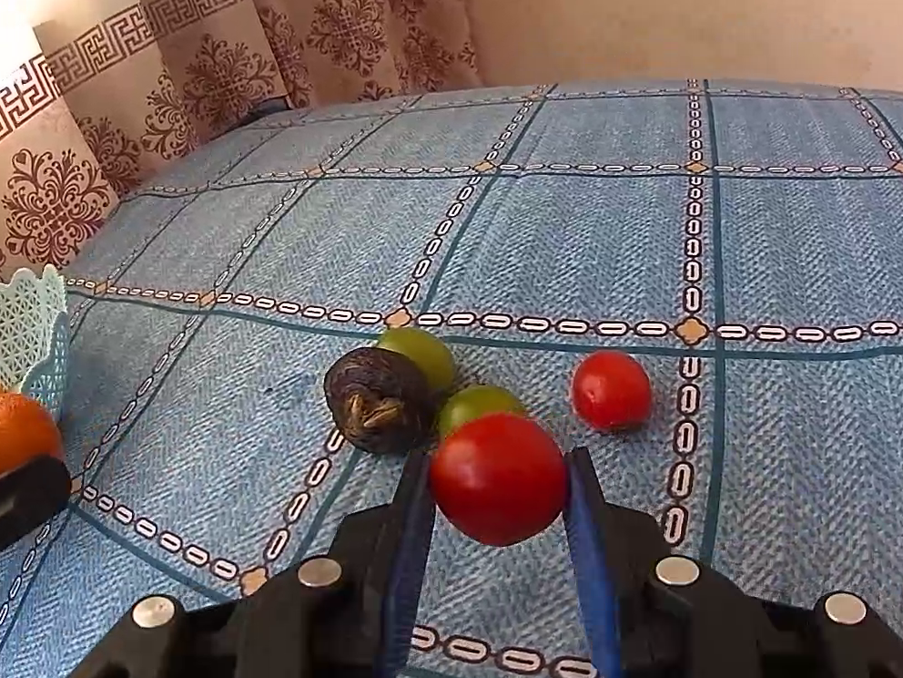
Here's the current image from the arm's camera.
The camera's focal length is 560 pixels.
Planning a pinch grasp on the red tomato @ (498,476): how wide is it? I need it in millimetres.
Maybe 28 mm.

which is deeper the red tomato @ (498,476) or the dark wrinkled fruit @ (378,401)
Farther: the dark wrinkled fruit

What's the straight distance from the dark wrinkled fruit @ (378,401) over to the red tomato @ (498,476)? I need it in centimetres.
~8.0 cm

